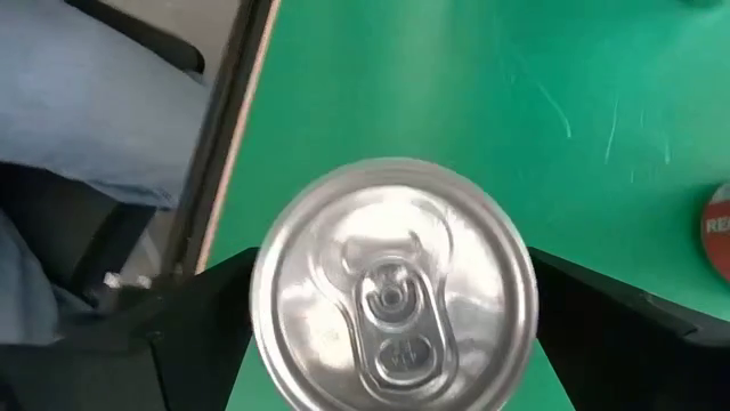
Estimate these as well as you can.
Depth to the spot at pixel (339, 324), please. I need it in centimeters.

7.3 centimeters

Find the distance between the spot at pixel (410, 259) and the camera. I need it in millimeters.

74 millimeters

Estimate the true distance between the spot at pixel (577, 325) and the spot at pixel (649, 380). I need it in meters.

0.017 meters

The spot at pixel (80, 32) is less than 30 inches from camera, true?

yes

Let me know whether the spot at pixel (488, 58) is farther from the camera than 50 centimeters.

no

